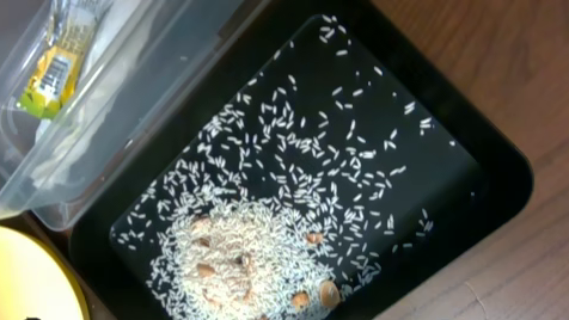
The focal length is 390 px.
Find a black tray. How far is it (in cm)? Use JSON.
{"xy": [491, 186], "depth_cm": 24.6}
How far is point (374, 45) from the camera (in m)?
0.25
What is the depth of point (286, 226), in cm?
28.6
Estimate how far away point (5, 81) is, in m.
0.30
